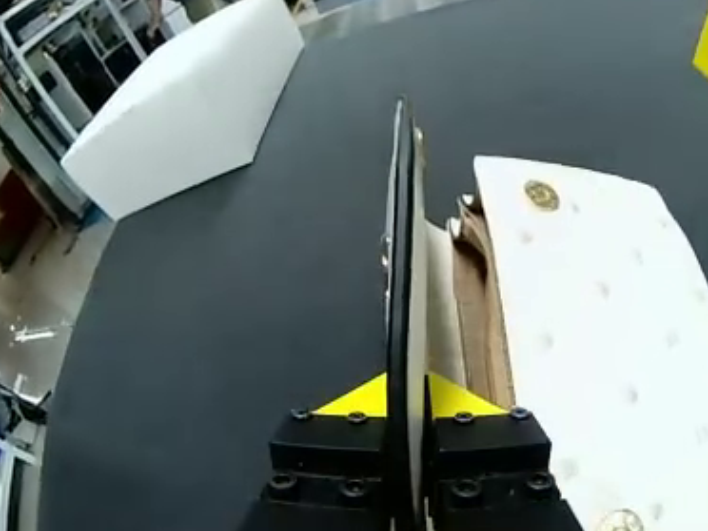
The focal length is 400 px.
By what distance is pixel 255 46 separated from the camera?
53.5cm

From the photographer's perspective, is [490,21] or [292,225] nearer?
[292,225]

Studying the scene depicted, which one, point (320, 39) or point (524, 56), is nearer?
point (524, 56)

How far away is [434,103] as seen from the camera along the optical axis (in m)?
0.41

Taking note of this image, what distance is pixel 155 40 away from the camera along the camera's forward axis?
344.1 cm

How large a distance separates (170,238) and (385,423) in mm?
464

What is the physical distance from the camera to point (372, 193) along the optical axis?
367 mm

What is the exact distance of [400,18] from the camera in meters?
0.63

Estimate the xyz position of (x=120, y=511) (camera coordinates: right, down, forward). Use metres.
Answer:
(-0.221, 0.226, 0.272)

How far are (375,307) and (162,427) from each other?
8.67 inches

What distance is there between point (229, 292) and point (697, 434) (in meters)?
0.37

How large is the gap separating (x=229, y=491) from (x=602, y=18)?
0.68 m

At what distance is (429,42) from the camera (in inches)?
20.43

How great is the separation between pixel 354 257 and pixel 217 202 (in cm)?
23.5

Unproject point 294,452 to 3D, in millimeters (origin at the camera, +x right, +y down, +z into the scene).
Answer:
(-14, 40, 81)

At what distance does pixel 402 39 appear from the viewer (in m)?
0.56

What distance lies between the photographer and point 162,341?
1.219 feet

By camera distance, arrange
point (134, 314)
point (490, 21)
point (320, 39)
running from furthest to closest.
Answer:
1. point (320, 39)
2. point (490, 21)
3. point (134, 314)

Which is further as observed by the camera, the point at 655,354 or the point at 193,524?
the point at 193,524

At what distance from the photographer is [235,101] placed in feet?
1.55

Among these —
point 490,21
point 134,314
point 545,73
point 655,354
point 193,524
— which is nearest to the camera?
point 655,354

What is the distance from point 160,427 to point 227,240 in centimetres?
20.5

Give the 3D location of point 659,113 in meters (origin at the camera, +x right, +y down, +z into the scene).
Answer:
(0.282, -0.140, 0.276)
